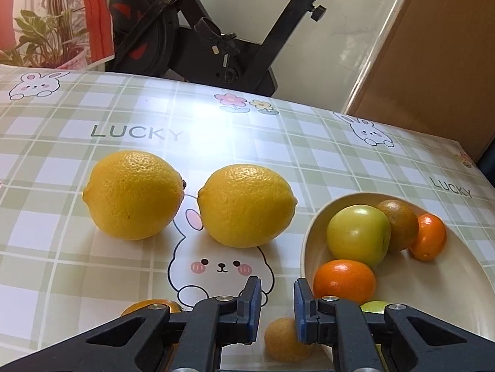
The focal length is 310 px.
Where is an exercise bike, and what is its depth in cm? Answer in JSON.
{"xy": [147, 1], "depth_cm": 79.2}
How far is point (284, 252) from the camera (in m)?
0.22
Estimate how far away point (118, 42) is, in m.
0.91
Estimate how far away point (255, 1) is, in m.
1.03
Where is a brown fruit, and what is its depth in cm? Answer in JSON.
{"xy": [404, 225], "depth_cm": 22.2}
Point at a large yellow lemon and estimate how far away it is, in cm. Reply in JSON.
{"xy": [133, 192], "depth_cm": 15.3}
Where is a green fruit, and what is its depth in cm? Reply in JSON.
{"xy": [359, 231], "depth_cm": 19.7}
